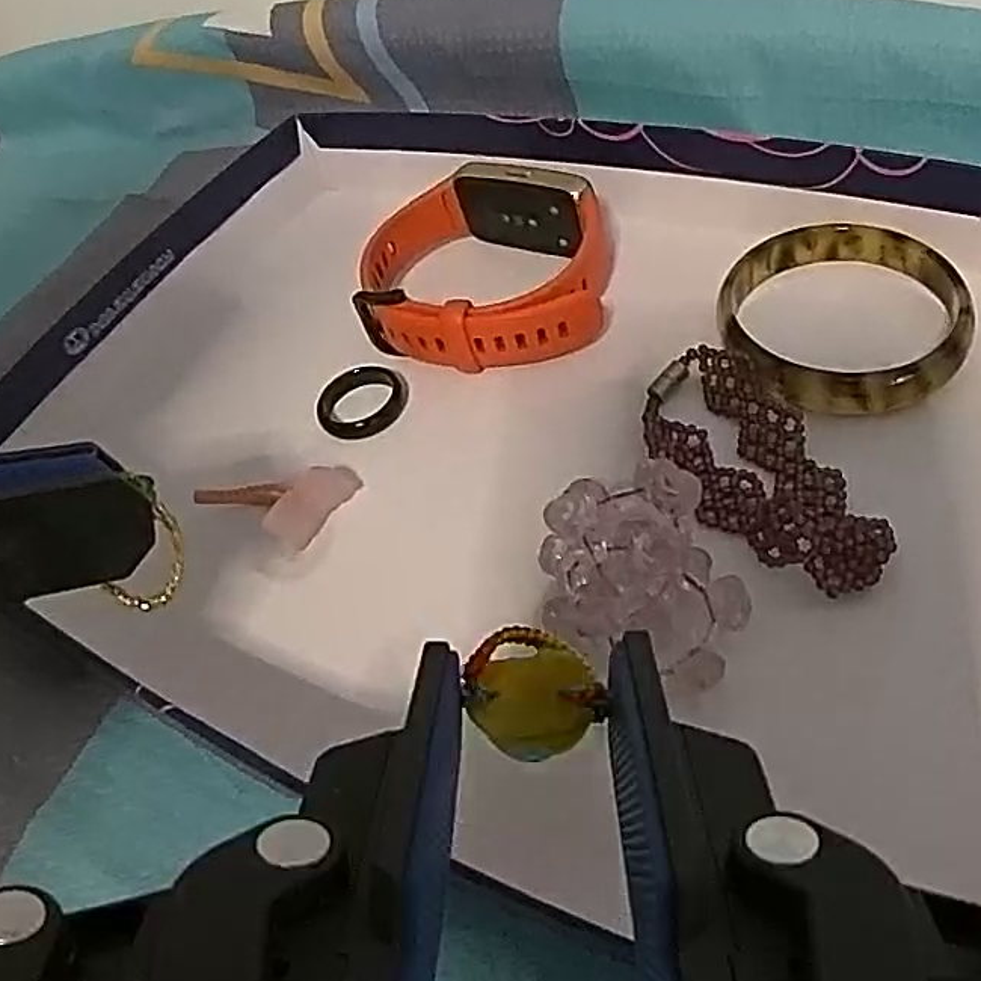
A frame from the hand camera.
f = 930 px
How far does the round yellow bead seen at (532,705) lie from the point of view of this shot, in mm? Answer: 121
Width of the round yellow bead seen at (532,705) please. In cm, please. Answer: 1.9
